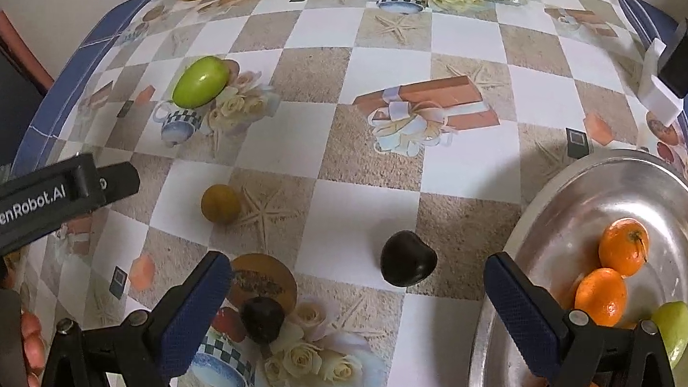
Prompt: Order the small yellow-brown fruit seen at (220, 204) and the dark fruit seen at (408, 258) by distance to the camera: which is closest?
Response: the dark fruit

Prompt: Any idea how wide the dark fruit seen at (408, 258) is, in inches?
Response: Around 1.1in, I'd say.

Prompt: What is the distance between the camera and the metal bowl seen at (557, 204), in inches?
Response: The camera is 5.5in from the metal bowl seen at (557, 204).

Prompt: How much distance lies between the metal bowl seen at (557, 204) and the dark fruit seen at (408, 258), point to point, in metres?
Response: They're about 0.090m apart.

